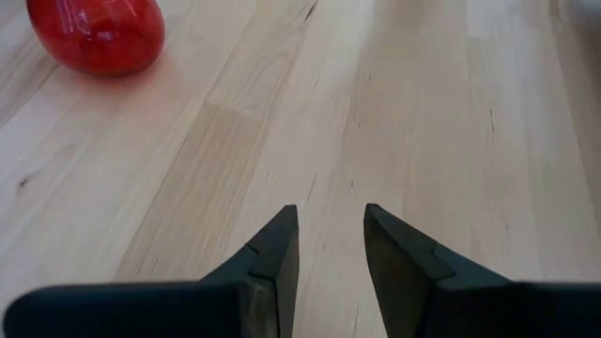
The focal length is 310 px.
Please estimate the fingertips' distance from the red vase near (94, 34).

Roughly 17.2 cm.

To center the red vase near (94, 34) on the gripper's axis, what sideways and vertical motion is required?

12.8 cm left / 6.7 cm up.

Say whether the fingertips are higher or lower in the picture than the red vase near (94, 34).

Lower.

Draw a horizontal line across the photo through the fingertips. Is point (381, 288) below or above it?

Below.

